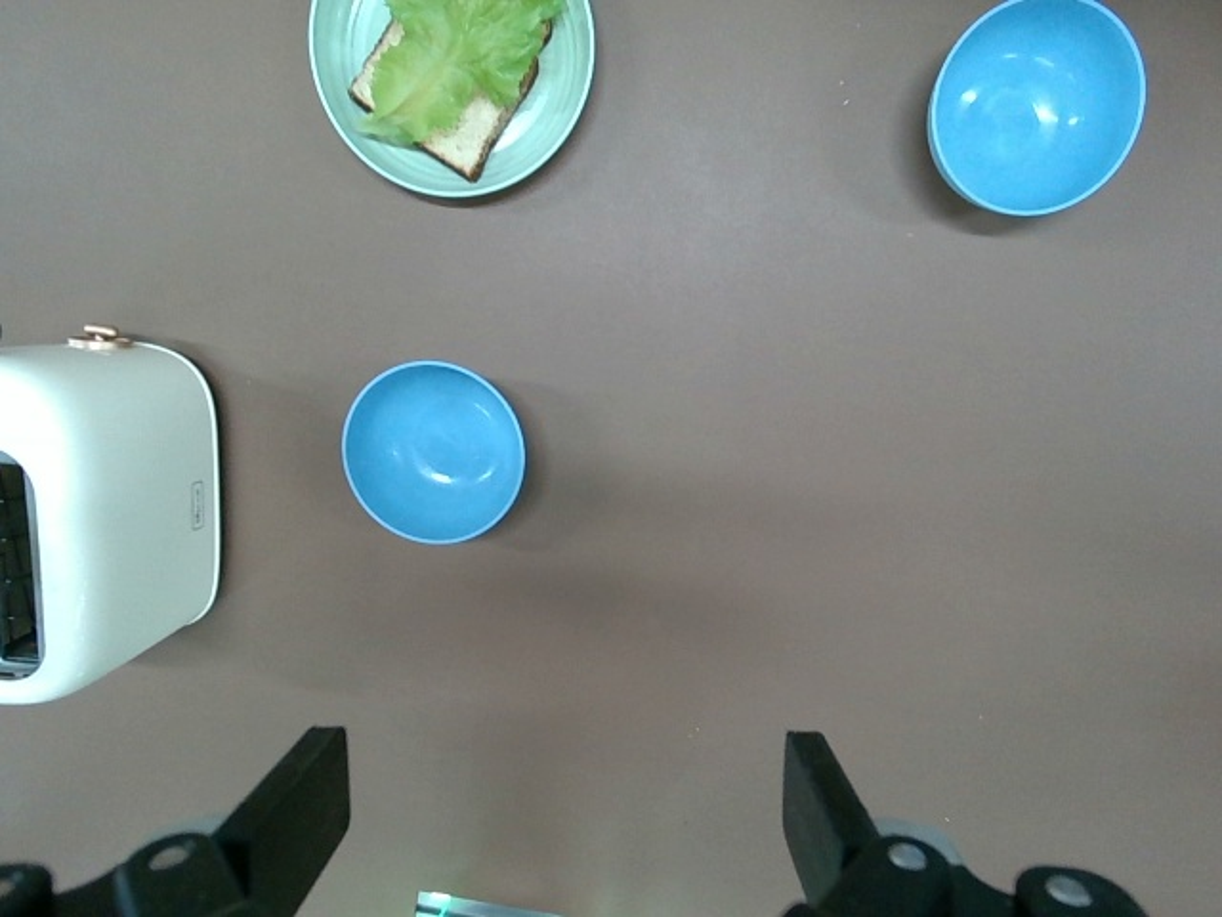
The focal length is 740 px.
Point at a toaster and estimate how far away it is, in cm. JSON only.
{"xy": [107, 415], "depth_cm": 46.9}
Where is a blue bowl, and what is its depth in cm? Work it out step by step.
Location: (1037, 106)
Edges: (930, 107), (1142, 107)
Size in the image = 1142 − 930 = 212 px
Physical size ≈ 13.2 cm
Distance = focal length × physical size / size in the image = 740 × 13.2 / 212 = 46.1 cm
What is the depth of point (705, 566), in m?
0.601
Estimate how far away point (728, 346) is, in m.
0.563
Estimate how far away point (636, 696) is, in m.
0.627
